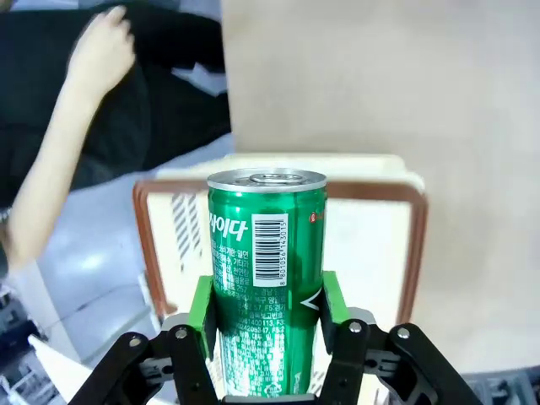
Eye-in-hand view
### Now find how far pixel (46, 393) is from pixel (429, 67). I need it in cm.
About 450.0 cm.

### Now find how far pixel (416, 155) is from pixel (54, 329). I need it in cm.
About 346.2 cm.

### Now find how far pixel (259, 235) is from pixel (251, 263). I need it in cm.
About 1.2 cm.

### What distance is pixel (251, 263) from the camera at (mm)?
About 115 mm.

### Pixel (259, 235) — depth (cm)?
Close to 11.3 cm.

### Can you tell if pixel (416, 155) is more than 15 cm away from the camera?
yep

